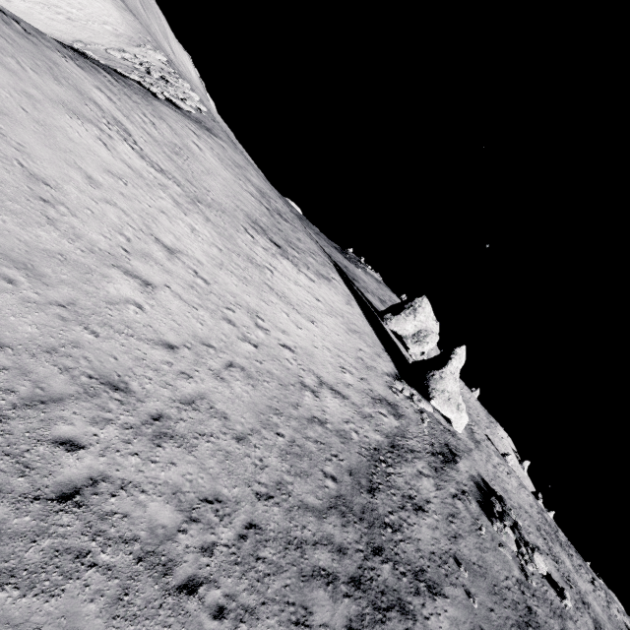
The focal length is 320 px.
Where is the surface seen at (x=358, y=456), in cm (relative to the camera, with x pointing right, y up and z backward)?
(220, -708, -1579)

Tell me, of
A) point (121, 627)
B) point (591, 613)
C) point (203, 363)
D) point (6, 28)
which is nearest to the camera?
point (121, 627)

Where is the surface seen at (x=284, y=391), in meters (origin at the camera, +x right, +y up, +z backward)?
(-1.43, -3.63, -14.98)

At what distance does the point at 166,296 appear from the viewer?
12.5m

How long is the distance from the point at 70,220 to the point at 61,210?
0.40 meters

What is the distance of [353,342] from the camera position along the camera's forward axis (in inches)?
1030

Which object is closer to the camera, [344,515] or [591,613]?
[344,515]

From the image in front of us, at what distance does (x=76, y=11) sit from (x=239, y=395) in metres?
64.8

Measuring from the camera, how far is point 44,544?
5.63 m

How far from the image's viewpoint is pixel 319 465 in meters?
13.2

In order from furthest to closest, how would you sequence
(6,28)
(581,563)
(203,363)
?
(581,563) → (6,28) → (203,363)

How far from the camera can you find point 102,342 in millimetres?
9172

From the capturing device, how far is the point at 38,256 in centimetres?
915

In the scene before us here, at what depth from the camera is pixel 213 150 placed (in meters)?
28.4

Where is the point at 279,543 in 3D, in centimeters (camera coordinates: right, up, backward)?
(-107, -685, -942)

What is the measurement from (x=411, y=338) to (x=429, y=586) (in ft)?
96.0

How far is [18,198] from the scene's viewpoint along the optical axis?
9617 mm

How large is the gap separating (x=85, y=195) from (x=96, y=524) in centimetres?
1131

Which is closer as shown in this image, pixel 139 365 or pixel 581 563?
pixel 139 365

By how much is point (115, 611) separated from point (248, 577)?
3.29 metres

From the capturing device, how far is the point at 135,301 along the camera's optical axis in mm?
11125

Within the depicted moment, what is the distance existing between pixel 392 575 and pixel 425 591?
194 centimetres

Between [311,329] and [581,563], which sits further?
[581,563]
